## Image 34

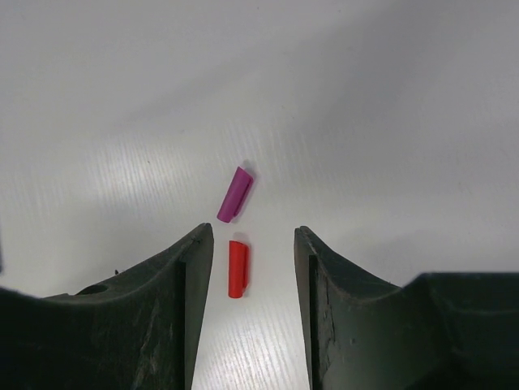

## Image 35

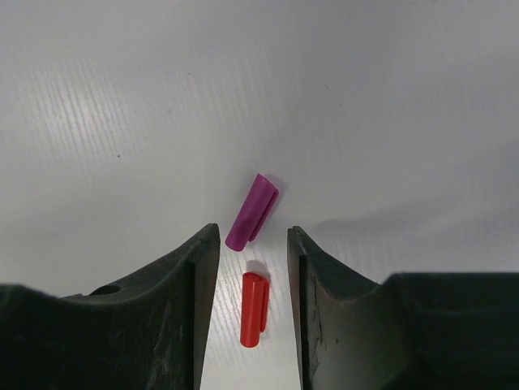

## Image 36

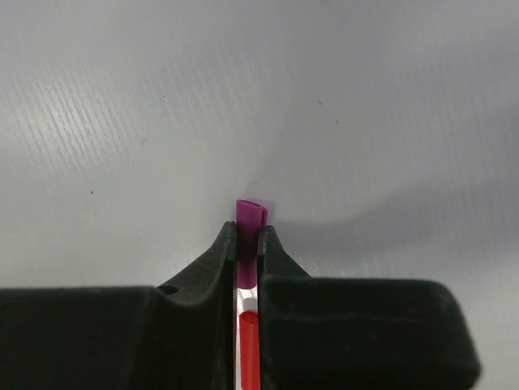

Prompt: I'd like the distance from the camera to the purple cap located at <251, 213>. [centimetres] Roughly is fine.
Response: Its depth is about 15 centimetres.

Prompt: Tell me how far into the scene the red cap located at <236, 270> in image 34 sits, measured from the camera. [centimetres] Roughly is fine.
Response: That's 23 centimetres.

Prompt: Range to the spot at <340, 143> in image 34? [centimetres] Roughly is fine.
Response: About 23 centimetres.

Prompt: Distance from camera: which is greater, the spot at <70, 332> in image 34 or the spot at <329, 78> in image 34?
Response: It's the spot at <329, 78> in image 34.

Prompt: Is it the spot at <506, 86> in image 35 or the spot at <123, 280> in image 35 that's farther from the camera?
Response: It's the spot at <506, 86> in image 35.

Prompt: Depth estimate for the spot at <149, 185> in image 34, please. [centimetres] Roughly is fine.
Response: That's 26 centimetres.

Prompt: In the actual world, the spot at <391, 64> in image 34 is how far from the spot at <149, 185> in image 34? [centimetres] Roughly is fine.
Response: Looks like 20 centimetres.

